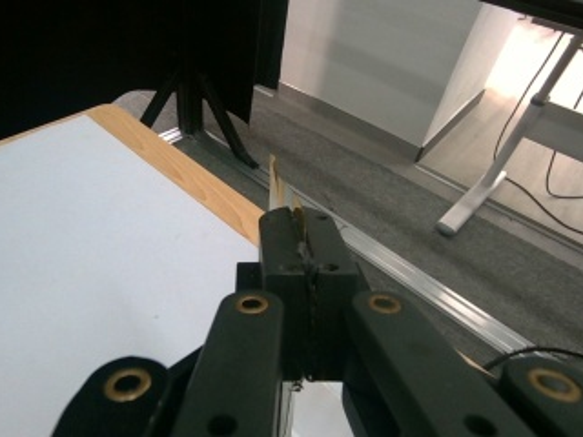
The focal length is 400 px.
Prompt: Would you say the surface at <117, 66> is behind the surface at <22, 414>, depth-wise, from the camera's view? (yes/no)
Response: yes

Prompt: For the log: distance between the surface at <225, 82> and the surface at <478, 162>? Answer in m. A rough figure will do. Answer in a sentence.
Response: That's roughly 1.1m.

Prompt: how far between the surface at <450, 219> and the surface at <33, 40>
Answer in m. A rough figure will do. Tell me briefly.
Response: ~1.4m

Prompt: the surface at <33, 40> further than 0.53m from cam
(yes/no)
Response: yes

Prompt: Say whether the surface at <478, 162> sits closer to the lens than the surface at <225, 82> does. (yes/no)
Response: no

